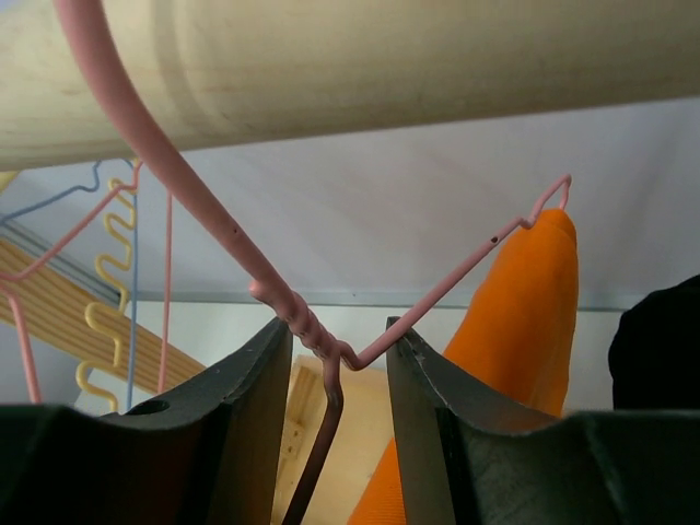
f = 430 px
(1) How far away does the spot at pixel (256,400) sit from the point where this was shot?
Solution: 8.8 centimeters
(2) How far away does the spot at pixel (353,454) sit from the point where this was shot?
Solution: 57.4 centimeters
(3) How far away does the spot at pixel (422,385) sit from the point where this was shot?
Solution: 8.8 centimeters
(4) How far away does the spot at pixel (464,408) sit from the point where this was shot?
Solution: 7.4 centimeters
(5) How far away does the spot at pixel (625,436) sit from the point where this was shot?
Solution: 3.2 centimeters
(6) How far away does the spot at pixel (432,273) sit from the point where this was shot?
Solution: 63.3 centimeters
